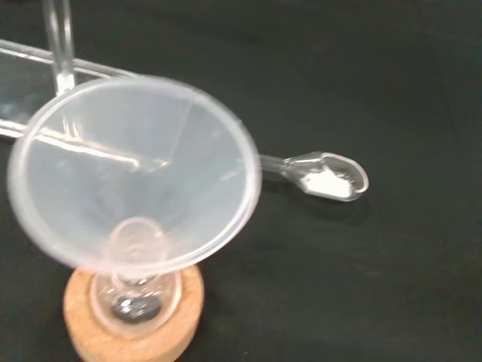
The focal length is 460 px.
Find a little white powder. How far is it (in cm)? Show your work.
Pixel: (333, 183)
Edge pixels: (305, 177), (351, 188)
Size in pixels = sqrt((351 - 305)^2 + (188 - 177)^2) = 47 px
Real size ≈ 4.1 cm
Distance = focal length * real size / size in pixels = 460 * 4.1 / 47 = 40.1 cm
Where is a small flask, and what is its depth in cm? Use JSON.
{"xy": [135, 302], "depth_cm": 25.7}
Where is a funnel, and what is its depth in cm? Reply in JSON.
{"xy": [135, 166], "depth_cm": 21.8}
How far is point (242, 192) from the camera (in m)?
0.184
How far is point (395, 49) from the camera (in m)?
0.543
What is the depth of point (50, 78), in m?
0.403
